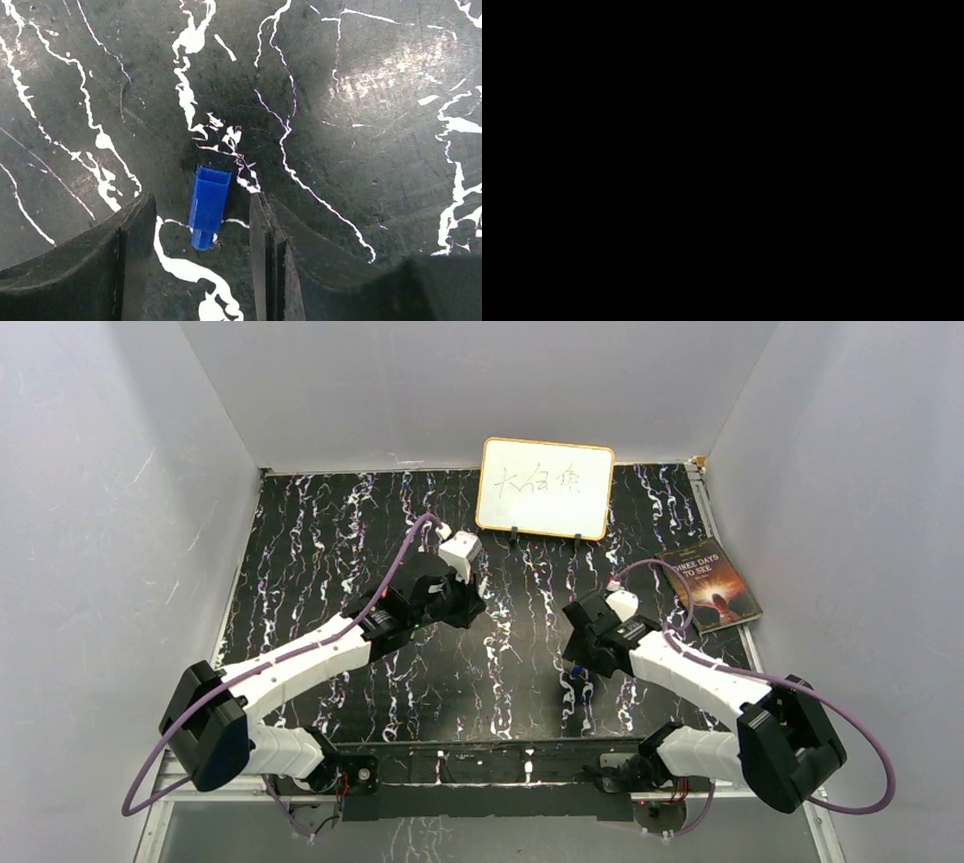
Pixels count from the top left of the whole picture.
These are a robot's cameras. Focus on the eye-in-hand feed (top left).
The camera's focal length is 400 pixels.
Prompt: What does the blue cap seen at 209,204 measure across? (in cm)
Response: Approx. 1.4 centimetres

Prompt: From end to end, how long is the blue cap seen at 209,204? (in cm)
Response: Approx. 3.6 centimetres

